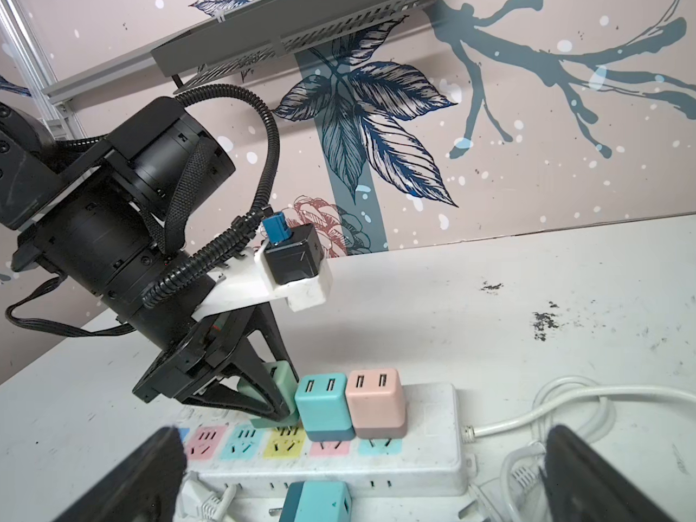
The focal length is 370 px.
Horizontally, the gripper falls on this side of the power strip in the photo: right
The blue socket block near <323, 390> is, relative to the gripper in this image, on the left.
